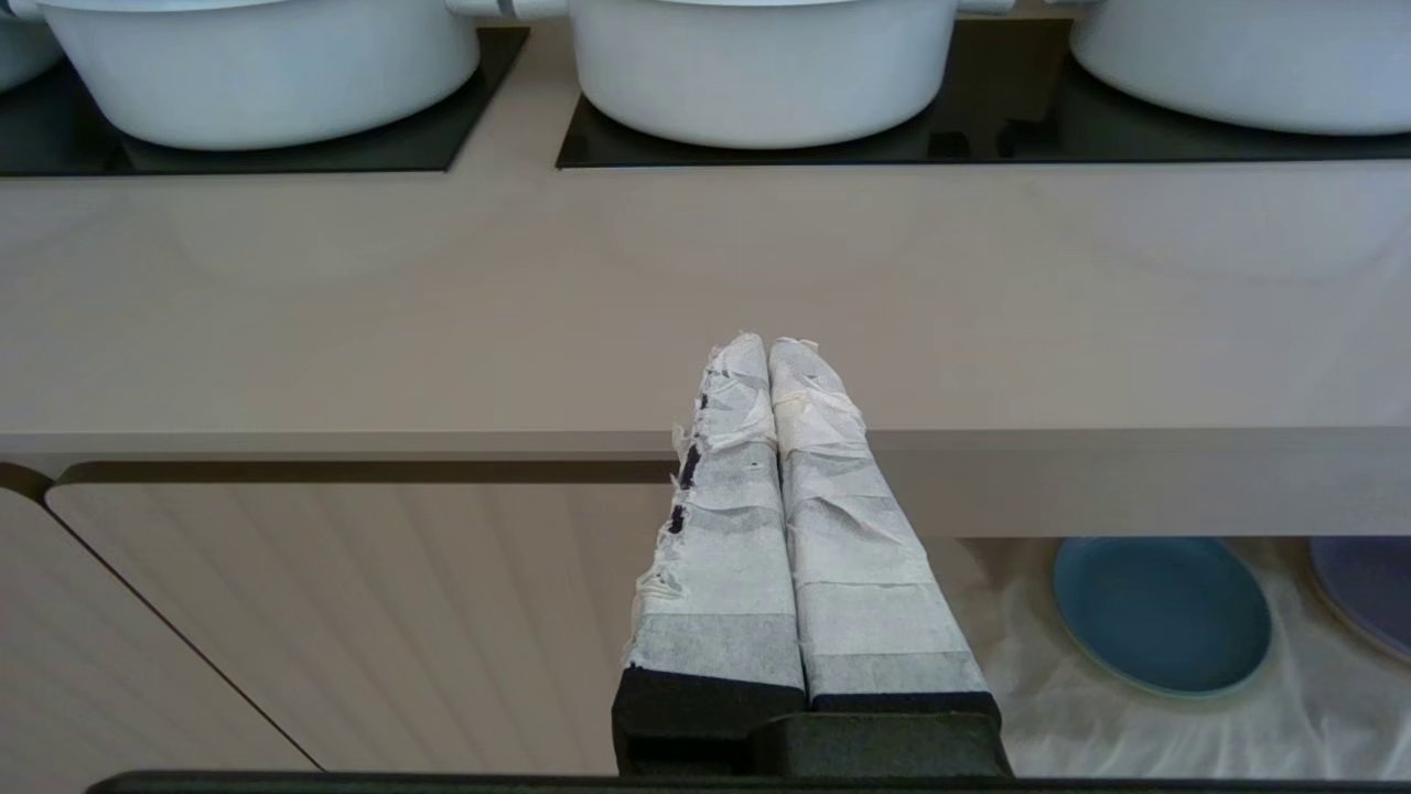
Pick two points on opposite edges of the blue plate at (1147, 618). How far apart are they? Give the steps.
Physical size ~ 19.2 cm
Endpoints: (1061, 618), (1271, 618)
Size in the image = 1271 - 1061 = 210 px
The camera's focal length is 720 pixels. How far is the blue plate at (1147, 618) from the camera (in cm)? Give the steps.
Depth = focal length * physical size / size in the image = 720 * 19.2 / 210 = 65.8 cm
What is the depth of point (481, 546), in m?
0.380
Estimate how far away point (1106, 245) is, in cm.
44.3
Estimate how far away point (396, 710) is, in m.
0.522
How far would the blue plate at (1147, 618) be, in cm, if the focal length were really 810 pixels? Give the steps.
Depth = focal length * physical size / size in the image = 810 * 19.2 / 210 = 74.1 cm
